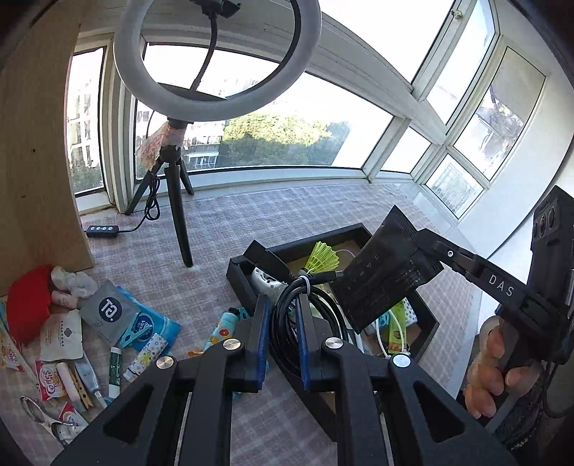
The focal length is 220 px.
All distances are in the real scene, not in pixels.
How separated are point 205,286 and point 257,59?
429 mm

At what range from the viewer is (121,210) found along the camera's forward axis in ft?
1.117

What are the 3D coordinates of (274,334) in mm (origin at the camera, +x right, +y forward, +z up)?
(-5, 110, -48)

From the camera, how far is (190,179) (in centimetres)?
45.2

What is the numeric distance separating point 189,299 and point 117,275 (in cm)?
13.0

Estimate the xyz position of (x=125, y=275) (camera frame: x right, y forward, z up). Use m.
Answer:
(-0.250, 0.281, -0.051)

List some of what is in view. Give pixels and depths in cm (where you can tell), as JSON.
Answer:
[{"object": "checked cloth", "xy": [222, 222], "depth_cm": 43.0}, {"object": "tripod", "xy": [176, 200], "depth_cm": 29.3}, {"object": "sachet", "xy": [384, 272]}, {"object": "coiled black cable", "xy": [281, 326]}]

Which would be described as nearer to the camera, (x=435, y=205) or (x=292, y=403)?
(x=292, y=403)

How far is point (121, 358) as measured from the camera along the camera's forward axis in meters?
0.203

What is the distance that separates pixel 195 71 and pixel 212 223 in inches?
11.76

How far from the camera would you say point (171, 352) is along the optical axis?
243mm

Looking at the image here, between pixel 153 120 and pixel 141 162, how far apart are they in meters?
0.153

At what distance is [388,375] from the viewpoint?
61 mm

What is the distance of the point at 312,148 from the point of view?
635mm

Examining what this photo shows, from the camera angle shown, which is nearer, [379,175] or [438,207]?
[379,175]

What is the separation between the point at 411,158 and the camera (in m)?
1.133

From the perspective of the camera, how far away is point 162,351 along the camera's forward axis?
9.36 inches

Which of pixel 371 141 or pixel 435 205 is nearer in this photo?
pixel 371 141
